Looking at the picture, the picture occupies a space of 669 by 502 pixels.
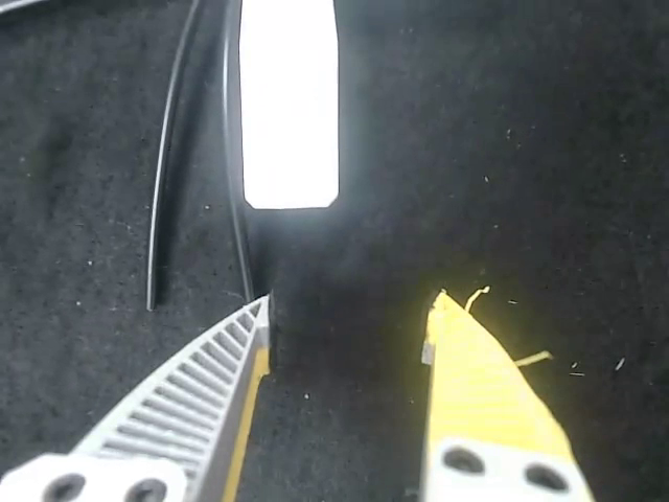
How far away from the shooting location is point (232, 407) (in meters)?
0.091

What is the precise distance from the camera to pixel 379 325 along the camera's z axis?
139 millimetres

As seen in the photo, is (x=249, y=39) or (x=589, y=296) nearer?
(x=249, y=39)

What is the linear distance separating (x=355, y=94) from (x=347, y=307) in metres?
0.060

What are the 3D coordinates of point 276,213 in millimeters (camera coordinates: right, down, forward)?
(-13, -9, 136)

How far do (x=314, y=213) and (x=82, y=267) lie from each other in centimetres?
6.8

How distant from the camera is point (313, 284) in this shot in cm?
13.8

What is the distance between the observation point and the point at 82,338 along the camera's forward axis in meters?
0.140

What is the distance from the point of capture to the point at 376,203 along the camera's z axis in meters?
0.135

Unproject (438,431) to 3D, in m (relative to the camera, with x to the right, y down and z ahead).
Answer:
(0.020, 0.032, 0.082)

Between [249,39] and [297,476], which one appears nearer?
[249,39]

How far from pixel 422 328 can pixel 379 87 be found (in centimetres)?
7.0

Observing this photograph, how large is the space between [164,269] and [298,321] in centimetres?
4.2

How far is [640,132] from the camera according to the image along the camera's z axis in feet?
0.435

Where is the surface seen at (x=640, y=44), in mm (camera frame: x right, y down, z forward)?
(87, -55, 130)

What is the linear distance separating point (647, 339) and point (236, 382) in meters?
0.122

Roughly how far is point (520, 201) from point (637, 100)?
4.2cm

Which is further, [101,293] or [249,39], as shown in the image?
[101,293]

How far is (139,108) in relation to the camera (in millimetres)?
132

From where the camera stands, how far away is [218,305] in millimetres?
139

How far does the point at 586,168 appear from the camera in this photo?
13.4 centimetres
